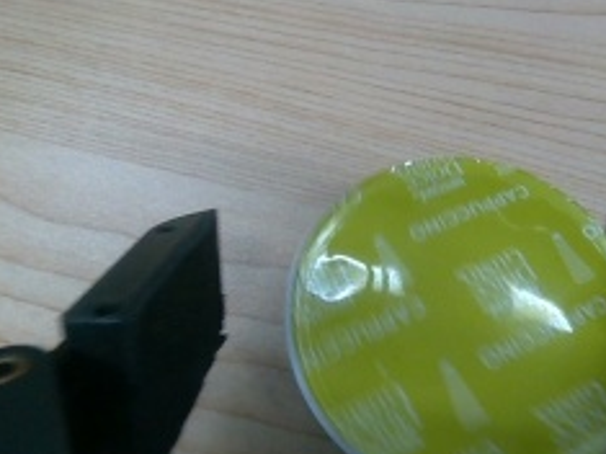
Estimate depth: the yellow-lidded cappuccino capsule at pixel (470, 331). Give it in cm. Looks like 6.8 centimeters.
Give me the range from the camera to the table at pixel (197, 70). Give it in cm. 15.2 centimeters from the camera.
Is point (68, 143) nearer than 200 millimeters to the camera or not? Yes.
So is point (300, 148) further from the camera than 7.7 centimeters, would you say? Yes.
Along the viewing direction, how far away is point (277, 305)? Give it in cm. 12.1 centimeters or so.
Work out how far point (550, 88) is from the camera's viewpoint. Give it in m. The camera is 0.145 meters from point (550, 88).
